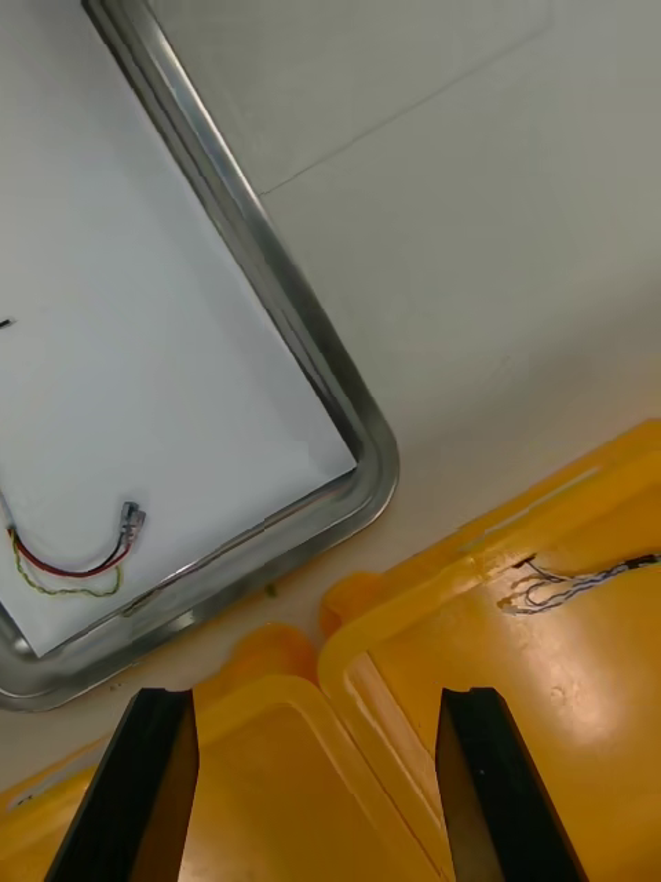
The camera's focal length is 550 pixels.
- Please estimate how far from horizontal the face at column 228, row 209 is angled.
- roughly 2 degrees
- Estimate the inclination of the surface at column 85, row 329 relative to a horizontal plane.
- roughly 0 degrees
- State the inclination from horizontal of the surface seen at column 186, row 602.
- roughly 52 degrees
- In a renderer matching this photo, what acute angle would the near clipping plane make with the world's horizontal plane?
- roughly 10 degrees
